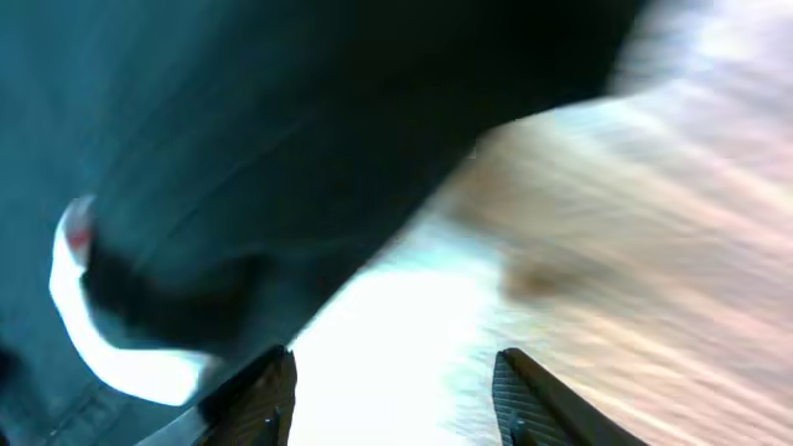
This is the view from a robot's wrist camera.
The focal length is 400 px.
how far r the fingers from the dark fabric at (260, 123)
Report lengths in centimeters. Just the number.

7.1

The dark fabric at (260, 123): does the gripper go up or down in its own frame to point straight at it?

up

